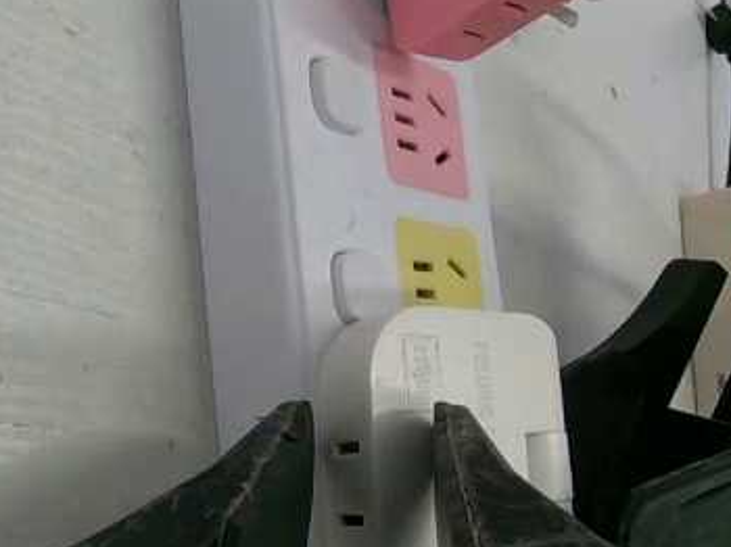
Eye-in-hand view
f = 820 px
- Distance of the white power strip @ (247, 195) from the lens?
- ~16.9 cm.
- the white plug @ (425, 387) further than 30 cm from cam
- No.
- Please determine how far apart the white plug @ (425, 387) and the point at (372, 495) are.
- ~2.3 cm.
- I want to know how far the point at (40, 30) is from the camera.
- ~16.1 cm.
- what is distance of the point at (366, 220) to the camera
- ~17.8 cm.
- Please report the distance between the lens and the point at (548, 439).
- ~17.3 cm.
